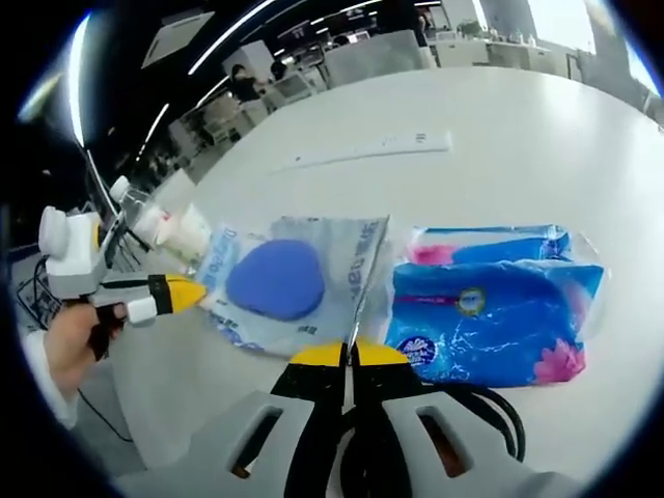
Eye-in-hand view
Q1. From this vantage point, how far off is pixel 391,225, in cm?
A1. 18.0 cm from the camera.

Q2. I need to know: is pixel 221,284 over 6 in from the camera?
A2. Yes

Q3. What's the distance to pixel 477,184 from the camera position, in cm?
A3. Roughly 17.1 cm from the viewpoint.

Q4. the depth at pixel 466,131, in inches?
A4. The depth is 9.0 in.

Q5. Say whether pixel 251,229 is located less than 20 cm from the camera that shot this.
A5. No

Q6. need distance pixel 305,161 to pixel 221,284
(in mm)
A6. approx 223 mm

